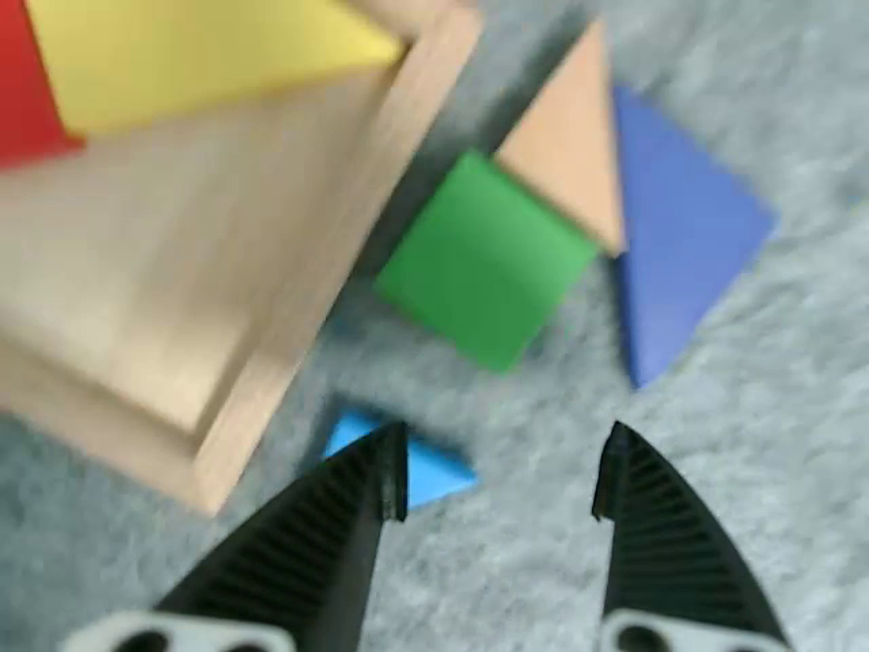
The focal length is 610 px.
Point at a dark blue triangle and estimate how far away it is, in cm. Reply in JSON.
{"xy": [679, 231], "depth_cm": 13.2}
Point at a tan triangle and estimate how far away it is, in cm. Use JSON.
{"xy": [570, 136], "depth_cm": 12.9}
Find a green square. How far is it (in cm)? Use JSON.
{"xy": [482, 260], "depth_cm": 13.3}
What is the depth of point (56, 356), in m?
0.14
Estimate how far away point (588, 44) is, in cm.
12.6
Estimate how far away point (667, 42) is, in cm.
13.5
